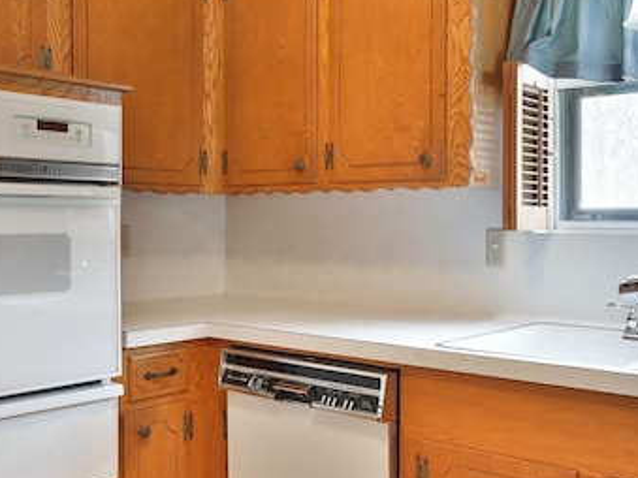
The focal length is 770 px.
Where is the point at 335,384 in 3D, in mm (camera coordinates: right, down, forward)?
(48, 397, 2090)

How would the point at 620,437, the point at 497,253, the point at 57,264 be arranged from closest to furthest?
1. the point at 620,437
2. the point at 57,264
3. the point at 497,253

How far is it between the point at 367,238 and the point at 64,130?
3.88 ft

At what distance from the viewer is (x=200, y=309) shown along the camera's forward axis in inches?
109

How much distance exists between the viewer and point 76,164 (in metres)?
2.09

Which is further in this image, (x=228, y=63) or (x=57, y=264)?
(x=228, y=63)

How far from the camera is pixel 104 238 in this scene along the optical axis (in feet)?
7.09

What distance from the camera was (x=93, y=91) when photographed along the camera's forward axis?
7.20 feet

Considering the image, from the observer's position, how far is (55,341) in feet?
6.75

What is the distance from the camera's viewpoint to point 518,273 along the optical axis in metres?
2.45

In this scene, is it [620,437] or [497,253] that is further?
[497,253]

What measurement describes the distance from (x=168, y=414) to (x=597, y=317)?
134cm

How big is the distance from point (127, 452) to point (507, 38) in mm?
1698

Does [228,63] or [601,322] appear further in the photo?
[228,63]

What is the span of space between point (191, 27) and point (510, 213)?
1381 mm

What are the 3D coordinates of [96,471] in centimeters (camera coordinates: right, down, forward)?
(-60, 63, 215)

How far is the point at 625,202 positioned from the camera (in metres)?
2.33

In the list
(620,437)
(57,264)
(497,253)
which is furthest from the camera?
(497,253)

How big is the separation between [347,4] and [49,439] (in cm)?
157

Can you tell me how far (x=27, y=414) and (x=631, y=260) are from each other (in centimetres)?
171

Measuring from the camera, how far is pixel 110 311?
217 centimetres

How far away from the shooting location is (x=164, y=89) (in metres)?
2.74

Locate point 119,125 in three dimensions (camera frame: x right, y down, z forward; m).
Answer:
(-0.55, -0.32, 2.20)
